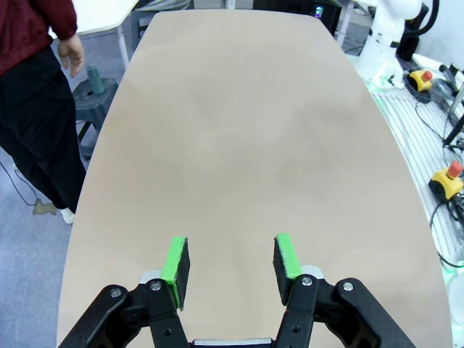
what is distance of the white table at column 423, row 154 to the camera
65.4 cm.

